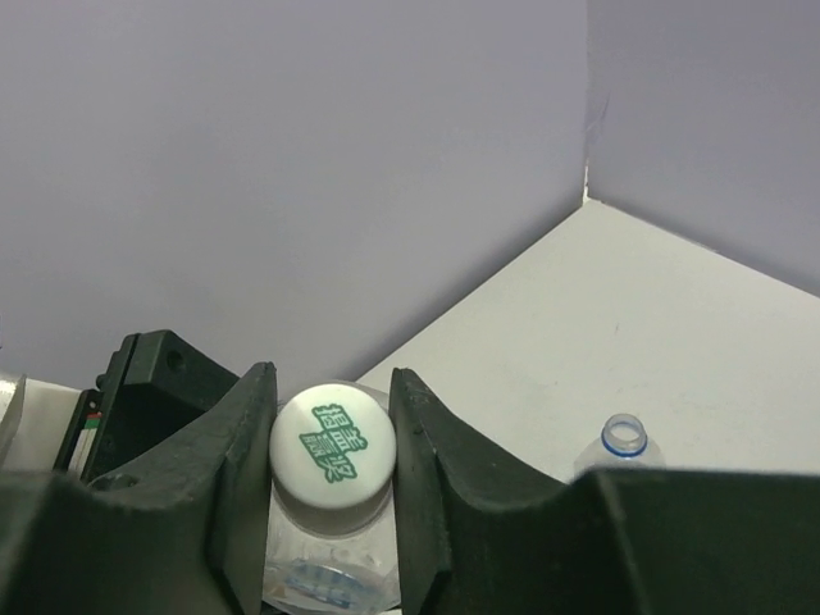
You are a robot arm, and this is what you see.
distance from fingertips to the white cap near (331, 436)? 2.7 cm in a straight line.
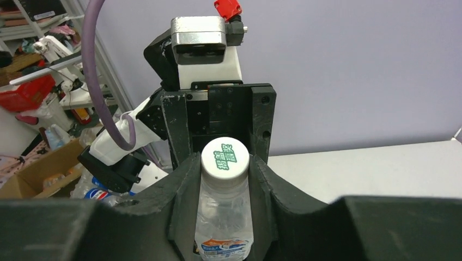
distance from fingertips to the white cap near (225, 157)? 1.3 cm in a straight line.
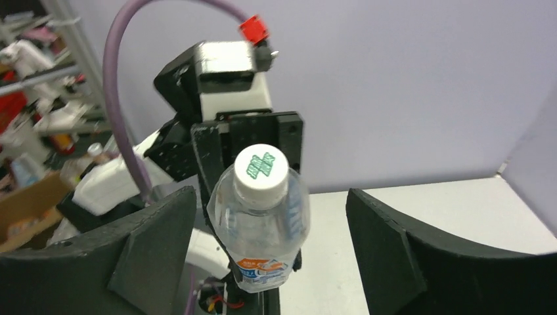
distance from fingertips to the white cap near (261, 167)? 1.4 cm in a straight line.
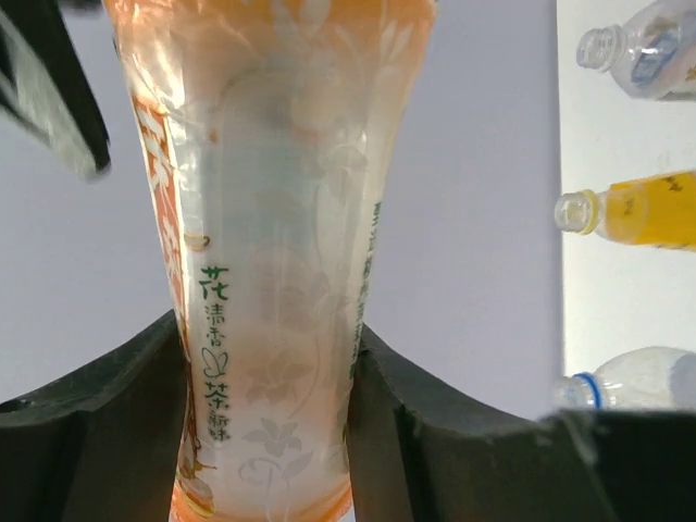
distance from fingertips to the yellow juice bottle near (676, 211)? 31.3 cm in a straight line.
